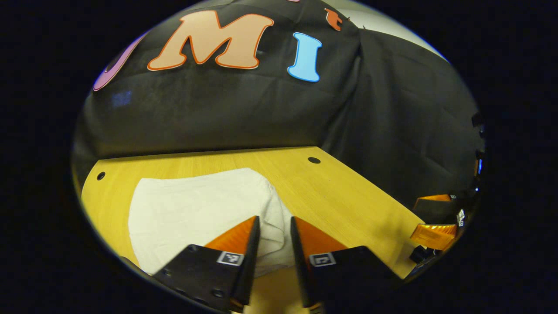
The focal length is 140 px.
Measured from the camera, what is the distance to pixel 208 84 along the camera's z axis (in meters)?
0.302

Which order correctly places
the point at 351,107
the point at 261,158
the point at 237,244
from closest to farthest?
the point at 237,244
the point at 261,158
the point at 351,107

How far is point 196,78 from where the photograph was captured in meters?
0.270

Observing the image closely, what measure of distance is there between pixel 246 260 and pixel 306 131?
576 millimetres

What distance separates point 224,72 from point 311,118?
38.9cm

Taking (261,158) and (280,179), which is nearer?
(280,179)

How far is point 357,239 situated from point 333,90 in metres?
0.623

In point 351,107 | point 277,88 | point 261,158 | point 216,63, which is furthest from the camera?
point 351,107

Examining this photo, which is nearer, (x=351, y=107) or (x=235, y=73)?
(x=235, y=73)

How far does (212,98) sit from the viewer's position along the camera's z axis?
33.7cm

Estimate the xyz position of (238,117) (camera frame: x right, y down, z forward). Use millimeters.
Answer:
(-131, -158, 419)

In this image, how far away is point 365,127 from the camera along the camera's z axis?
1.912ft

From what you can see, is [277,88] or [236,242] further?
[277,88]

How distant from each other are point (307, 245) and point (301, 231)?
0.077 ft

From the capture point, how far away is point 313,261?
62mm

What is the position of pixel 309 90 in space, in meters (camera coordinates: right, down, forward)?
(0.120, -0.304, 0.470)

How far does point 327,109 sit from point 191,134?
54.7cm

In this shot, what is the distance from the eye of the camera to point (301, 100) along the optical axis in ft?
1.572

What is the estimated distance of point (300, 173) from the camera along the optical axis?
462 mm

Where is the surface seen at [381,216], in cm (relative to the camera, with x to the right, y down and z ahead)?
(32.0, 19.8, 31.3)

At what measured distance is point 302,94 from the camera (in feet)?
1.537

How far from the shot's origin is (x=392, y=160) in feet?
2.060

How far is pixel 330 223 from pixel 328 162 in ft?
1.075
